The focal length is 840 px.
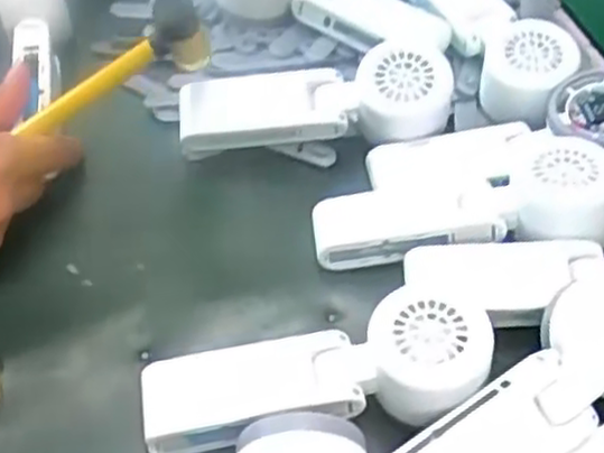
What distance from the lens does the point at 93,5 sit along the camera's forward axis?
0.63 m

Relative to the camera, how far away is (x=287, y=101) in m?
0.52

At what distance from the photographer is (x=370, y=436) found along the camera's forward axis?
41.0 cm

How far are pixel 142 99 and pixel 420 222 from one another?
0.21 metres

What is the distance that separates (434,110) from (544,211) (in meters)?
0.10

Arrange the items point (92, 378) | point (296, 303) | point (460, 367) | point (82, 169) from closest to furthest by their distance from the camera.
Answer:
point (460, 367), point (92, 378), point (296, 303), point (82, 169)

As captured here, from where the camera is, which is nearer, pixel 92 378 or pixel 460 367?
pixel 460 367

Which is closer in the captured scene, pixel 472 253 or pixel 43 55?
pixel 472 253

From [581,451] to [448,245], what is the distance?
0.421 ft

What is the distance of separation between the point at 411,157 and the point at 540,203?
8.5cm

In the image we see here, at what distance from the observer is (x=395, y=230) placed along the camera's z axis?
471mm

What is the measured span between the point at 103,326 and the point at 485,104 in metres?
0.28

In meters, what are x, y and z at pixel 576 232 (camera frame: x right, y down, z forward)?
(0.146, 0.003, 0.452)

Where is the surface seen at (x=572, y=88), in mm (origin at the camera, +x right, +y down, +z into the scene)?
(162, -83, 511)

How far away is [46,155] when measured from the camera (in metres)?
0.48

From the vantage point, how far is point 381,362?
1.283 ft

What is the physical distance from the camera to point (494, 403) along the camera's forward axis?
38.0 cm

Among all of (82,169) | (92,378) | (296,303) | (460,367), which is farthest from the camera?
(82,169)

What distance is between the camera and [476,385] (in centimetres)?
38.5

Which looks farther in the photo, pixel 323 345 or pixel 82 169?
pixel 82 169

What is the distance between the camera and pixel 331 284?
1.543 ft

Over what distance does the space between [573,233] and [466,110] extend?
0.14 meters

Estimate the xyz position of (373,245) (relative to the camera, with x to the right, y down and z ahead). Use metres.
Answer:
(0.040, 0.010, 0.470)
